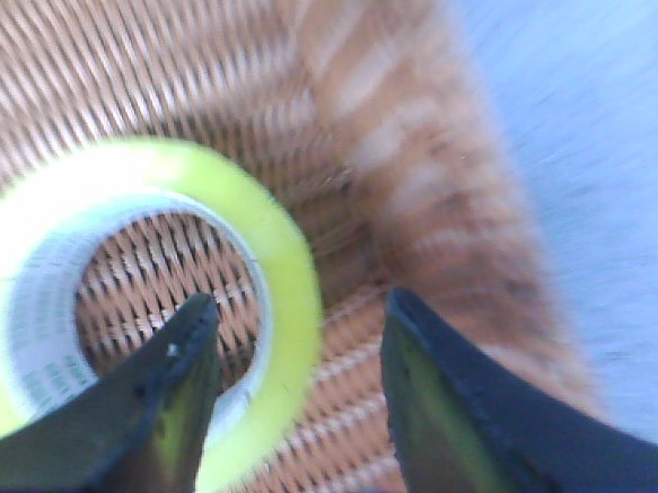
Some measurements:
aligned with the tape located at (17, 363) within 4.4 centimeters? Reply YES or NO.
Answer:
NO.
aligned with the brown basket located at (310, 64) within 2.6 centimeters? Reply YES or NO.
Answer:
NO.
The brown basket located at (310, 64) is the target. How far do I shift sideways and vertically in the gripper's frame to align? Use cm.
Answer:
Right by 0.8 centimeters, then up by 4.4 centimeters.
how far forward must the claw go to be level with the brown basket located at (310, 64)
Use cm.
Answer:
13.4 centimeters.
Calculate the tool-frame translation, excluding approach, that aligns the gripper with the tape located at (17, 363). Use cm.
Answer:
Left by 8.7 centimeters, then down by 3.9 centimeters.
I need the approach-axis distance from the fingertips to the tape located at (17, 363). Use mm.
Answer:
52 millimeters.
